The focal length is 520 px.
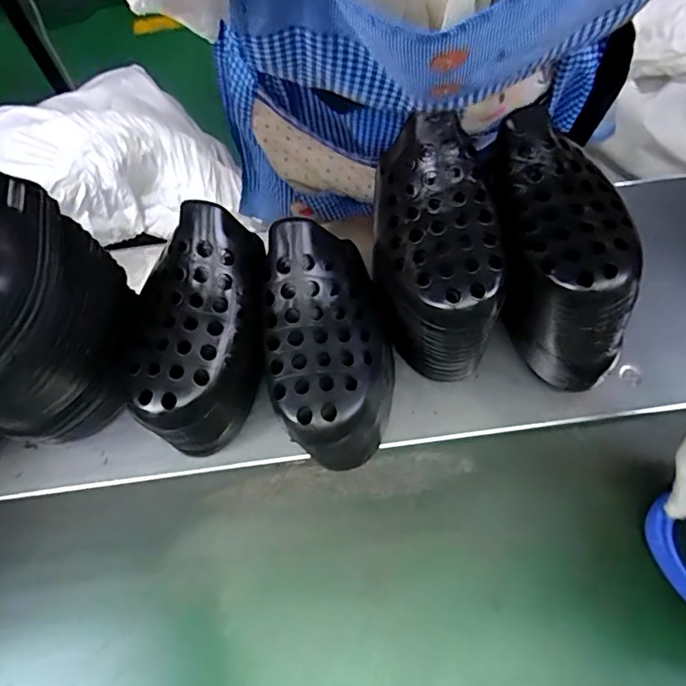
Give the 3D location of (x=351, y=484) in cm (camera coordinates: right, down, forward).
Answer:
(0.7, 12.4, 45.7)

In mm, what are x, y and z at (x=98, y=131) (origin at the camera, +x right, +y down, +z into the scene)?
(-386, -333, 826)

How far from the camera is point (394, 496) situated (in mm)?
455

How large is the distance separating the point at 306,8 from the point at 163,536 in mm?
399

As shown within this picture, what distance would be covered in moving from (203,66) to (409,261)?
208.8 centimetres

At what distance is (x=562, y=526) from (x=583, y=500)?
0.031 metres

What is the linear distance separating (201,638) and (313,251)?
12.23 inches

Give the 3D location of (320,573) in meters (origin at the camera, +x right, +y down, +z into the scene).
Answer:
(-0.018, 0.188, 0.426)

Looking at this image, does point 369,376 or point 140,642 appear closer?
point 369,376

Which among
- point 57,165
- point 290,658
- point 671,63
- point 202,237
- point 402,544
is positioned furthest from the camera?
point 57,165

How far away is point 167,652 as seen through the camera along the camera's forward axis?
0.409 meters

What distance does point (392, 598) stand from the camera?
428 mm

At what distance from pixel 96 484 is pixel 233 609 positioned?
15.5 cm

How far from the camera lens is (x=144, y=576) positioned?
0.431m

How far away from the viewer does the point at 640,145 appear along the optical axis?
768 millimetres

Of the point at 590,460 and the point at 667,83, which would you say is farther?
the point at 667,83

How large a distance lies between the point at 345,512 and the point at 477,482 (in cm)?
12.5

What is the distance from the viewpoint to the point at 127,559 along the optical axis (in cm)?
43.5

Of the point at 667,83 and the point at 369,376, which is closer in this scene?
the point at 369,376

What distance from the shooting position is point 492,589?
0.447m

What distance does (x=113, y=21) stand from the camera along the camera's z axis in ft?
6.094

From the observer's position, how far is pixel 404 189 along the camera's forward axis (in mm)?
360

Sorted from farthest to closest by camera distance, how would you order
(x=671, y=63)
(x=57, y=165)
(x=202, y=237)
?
1. (x=57, y=165)
2. (x=671, y=63)
3. (x=202, y=237)
